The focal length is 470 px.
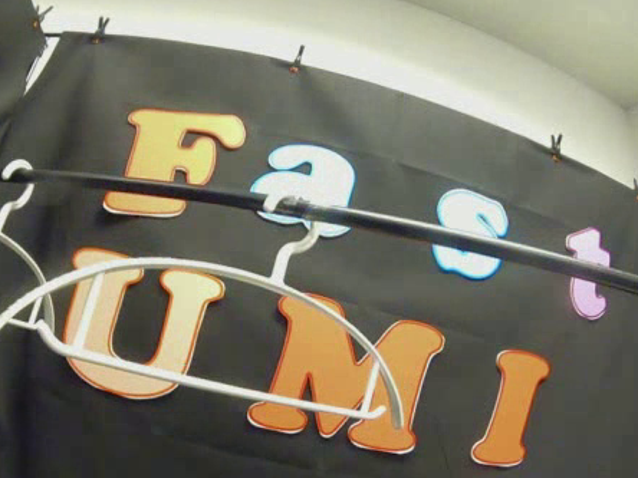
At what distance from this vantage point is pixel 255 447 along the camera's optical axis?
31.04 inches

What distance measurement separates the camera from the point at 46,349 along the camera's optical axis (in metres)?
0.79

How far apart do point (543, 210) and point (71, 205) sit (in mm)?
1098

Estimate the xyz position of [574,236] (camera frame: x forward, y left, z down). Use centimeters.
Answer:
(105.3, -65.3, -3.6)

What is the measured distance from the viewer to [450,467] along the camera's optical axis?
0.81 m

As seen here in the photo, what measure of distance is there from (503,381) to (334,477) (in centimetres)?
42.4

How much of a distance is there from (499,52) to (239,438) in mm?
2487

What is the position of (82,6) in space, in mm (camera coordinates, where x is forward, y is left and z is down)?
(1796, 1088, -1384)

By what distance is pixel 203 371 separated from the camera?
82.3 centimetres

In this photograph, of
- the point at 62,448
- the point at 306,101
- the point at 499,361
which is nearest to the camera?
the point at 62,448

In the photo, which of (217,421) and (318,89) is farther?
(318,89)

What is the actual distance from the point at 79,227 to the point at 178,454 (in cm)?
56.3

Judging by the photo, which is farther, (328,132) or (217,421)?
(328,132)

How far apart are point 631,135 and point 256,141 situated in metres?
2.61

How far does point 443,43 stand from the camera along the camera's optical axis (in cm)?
216.4

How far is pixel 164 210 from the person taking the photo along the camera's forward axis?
885 millimetres

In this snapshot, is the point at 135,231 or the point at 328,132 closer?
the point at 135,231

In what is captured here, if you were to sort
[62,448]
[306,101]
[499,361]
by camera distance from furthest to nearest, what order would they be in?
1. [306,101]
2. [499,361]
3. [62,448]

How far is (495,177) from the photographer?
1.07 m

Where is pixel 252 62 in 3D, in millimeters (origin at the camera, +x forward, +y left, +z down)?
(1086, 153, -517)

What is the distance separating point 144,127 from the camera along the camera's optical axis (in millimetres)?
959

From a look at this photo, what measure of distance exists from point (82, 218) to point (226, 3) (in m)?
1.70

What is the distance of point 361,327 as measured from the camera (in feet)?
2.87
